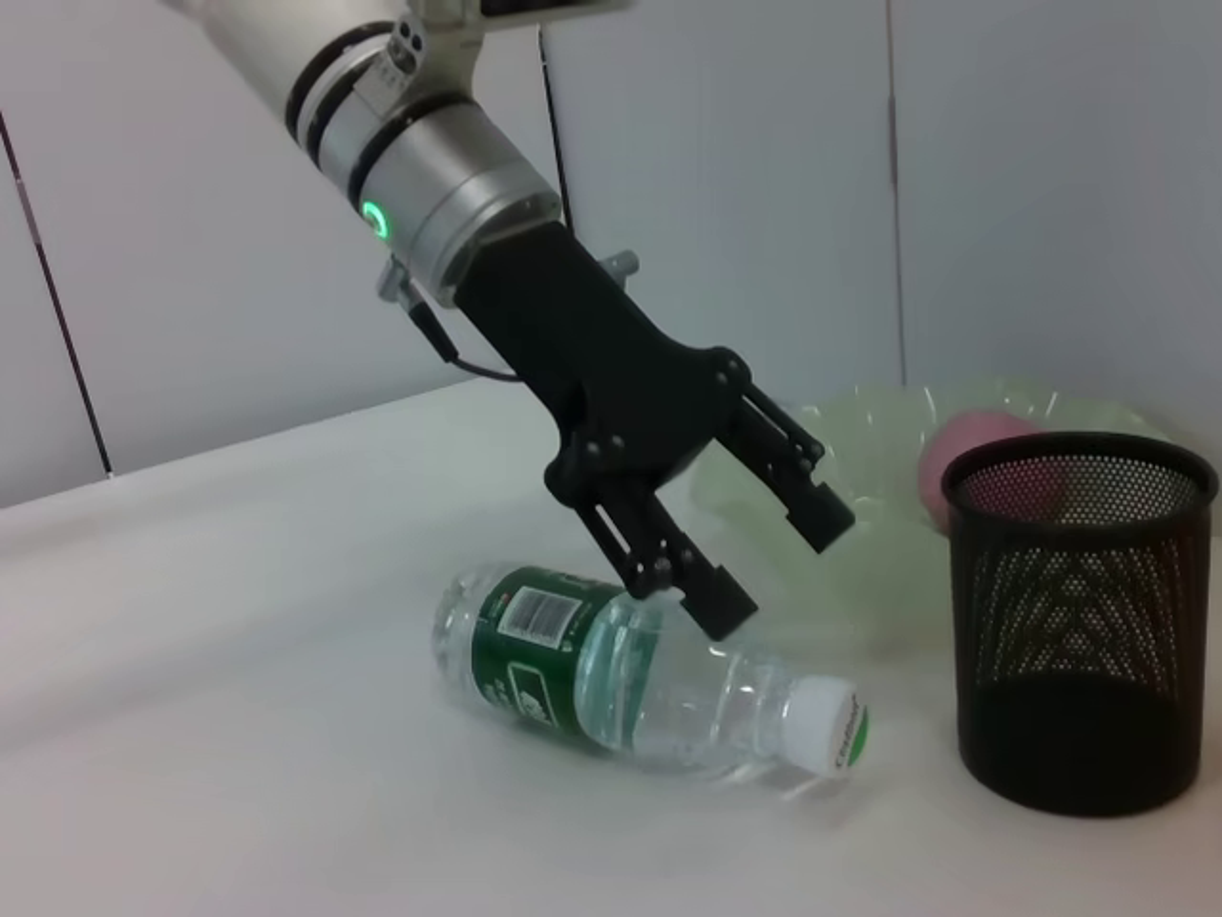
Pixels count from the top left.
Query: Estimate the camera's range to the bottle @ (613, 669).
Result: 16.4 in
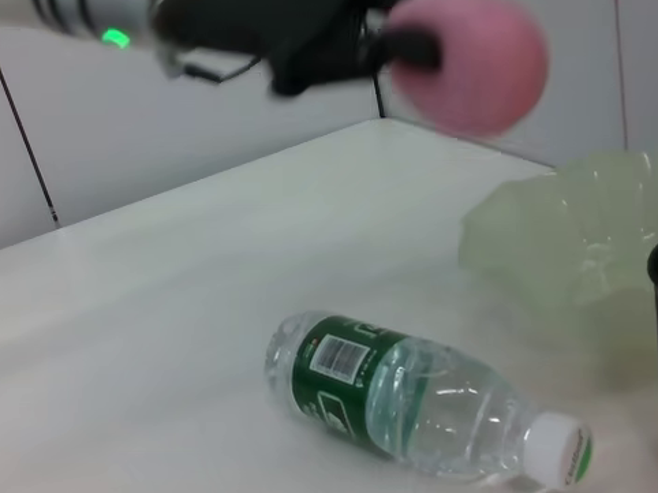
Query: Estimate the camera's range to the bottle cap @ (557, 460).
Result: 14.1 in
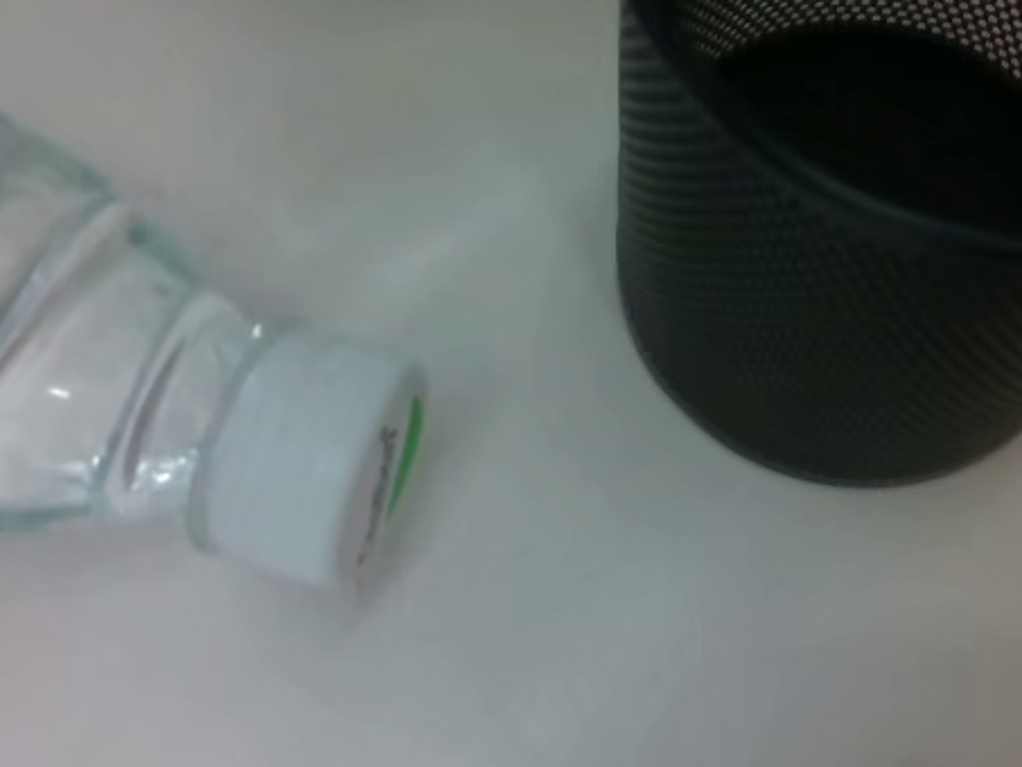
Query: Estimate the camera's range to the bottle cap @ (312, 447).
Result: 6.8 in
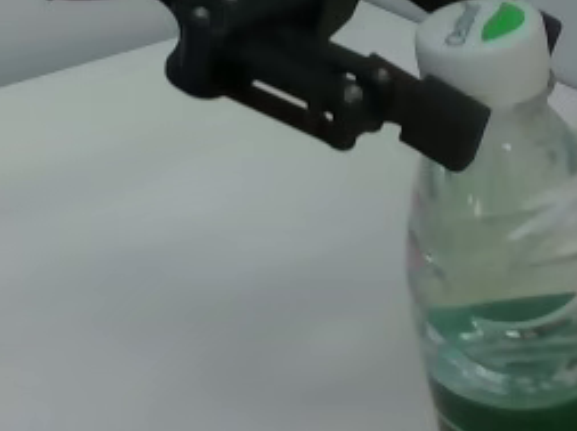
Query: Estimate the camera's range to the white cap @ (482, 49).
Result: 14.1 in
